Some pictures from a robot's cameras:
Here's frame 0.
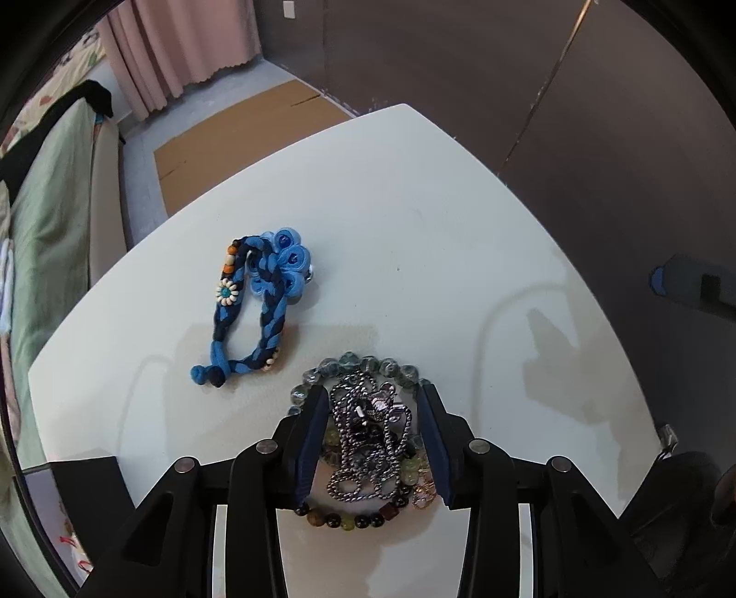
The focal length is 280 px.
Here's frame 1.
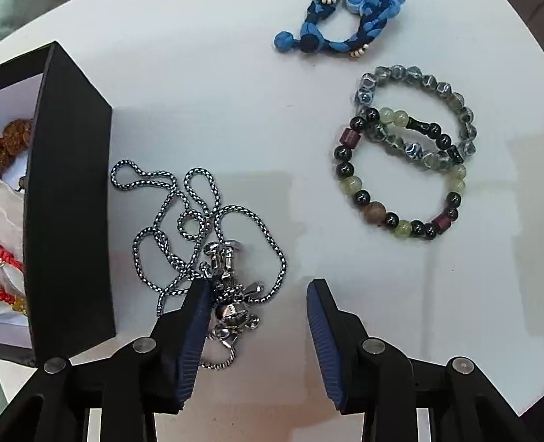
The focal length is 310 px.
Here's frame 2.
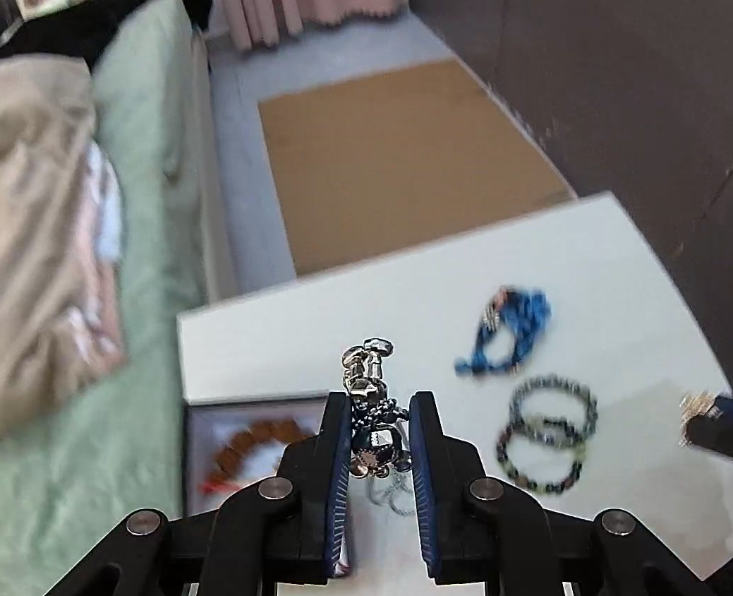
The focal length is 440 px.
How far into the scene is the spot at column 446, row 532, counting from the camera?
Roughly 0.067 m.
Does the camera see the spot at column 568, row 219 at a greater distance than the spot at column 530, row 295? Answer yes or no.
yes
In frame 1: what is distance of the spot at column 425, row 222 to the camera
0.134 m from the camera.
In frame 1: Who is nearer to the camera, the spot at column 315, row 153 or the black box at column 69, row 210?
The black box at column 69, row 210 is nearer.
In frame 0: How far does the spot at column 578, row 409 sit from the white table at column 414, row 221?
Roughly 0.152 m.
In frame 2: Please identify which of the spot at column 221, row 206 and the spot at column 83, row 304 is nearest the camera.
Going with the spot at column 83, row 304.
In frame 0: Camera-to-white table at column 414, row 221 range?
Maybe 0.157 m.
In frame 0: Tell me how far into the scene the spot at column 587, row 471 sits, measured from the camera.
Its depth is about 0.120 m.
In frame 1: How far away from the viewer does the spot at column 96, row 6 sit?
0.150 m.
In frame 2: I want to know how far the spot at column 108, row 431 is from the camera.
Approximately 0.320 m.
